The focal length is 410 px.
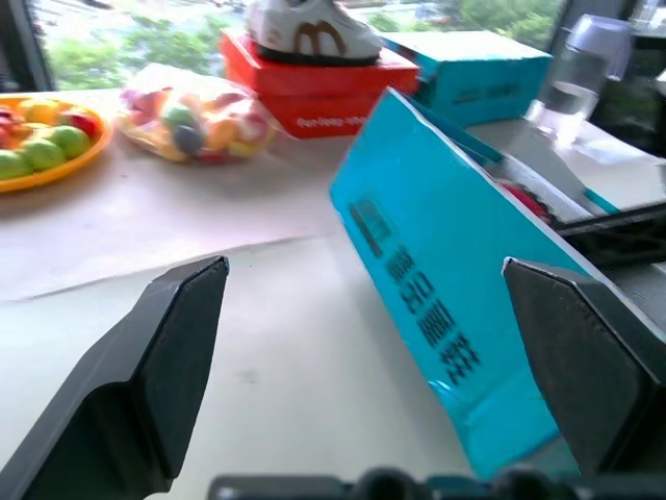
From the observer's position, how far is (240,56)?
0.414 m

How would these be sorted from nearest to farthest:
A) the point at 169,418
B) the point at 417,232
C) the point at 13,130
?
the point at 169,418
the point at 417,232
the point at 13,130

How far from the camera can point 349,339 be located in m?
0.252

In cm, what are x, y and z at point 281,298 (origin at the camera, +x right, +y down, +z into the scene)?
(-3.3, 2.9, 27.1)

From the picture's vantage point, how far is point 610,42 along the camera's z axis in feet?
1.627

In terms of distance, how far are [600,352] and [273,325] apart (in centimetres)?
20.4

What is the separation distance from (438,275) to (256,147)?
23.5 centimetres

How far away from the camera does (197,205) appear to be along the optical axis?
13.14 inches

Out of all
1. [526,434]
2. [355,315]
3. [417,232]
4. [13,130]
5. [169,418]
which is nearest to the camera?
[169,418]

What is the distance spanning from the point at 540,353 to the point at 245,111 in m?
0.333

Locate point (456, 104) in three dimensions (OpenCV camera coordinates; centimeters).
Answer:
(15.7, -18.9, 50.9)

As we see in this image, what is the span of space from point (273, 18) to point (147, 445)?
412 millimetres

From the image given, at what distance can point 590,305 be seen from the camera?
0.071m

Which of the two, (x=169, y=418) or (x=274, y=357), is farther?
(x=274, y=357)

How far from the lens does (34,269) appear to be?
26.3cm

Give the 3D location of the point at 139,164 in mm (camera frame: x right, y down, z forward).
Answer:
(-175, -82, 368)

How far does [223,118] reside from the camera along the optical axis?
353 mm

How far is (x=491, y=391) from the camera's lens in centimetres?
16.4

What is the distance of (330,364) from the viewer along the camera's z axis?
23.7cm

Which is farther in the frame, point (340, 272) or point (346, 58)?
point (346, 58)

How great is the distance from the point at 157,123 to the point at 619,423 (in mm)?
376
